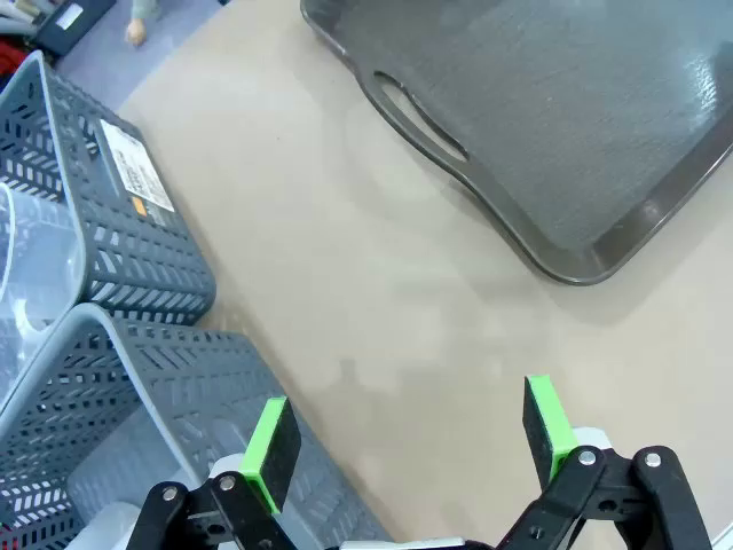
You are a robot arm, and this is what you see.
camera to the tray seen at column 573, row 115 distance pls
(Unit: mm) 229
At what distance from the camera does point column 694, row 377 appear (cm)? 20.0
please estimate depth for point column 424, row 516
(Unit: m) 0.232
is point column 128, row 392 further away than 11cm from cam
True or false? True
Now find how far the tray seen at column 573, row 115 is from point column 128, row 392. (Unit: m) 0.352
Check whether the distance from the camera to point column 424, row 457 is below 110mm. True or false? False
